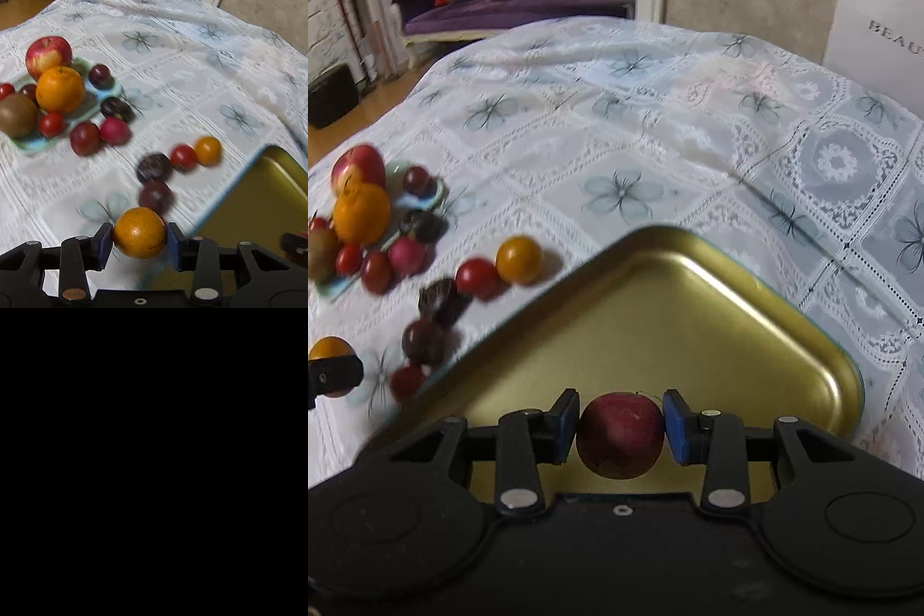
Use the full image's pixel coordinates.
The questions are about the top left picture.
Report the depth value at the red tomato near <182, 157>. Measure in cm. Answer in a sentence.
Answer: Relative to the camera, the red tomato near <182, 157> sits at a depth of 25.7 cm.
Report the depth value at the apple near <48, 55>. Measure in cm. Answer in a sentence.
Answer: Relative to the camera, the apple near <48, 55> sits at a depth of 26.0 cm.
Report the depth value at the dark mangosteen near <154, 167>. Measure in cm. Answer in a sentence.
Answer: Relative to the camera, the dark mangosteen near <154, 167> sits at a depth of 25.2 cm.
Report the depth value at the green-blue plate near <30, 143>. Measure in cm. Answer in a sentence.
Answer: Relative to the camera, the green-blue plate near <30, 143> sits at a depth of 26.1 cm.
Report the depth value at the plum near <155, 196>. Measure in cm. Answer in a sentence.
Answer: Relative to the camera, the plum near <155, 196> sits at a depth of 22.2 cm.
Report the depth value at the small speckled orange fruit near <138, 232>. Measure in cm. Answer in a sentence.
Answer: Relative to the camera, the small speckled orange fruit near <138, 232> sits at a depth of 13.3 cm.
